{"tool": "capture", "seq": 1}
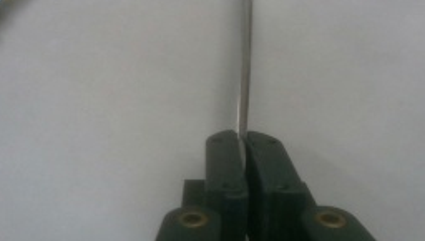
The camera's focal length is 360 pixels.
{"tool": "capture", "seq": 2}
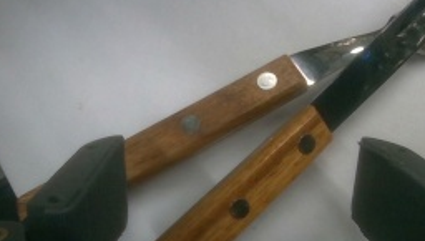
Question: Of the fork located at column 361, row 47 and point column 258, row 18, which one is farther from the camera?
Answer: Point column 258, row 18 is further away.

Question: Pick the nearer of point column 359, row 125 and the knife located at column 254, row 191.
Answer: The knife located at column 254, row 191 sits closer.

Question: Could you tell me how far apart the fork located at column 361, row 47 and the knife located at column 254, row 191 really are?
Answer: Just about 0.060 metres.

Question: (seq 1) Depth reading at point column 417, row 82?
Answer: That's 0.136 metres.

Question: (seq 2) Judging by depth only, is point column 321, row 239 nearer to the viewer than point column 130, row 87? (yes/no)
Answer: yes

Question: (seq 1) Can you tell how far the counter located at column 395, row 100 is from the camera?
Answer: 0.133 metres from the camera.

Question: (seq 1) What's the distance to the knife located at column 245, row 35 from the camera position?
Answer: The camera is 0.145 metres from the knife located at column 245, row 35.

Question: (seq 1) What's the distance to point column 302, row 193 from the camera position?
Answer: About 0.073 metres from the camera.

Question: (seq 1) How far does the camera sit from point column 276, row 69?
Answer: Close to 0.139 metres.

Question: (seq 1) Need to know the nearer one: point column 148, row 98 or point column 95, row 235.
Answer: Pretty sure it's point column 95, row 235.

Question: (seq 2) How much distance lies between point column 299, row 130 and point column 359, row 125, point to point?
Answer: Just about 0.030 metres.

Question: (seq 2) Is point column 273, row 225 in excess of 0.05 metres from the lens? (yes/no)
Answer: yes

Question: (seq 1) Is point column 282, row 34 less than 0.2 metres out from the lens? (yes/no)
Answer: yes

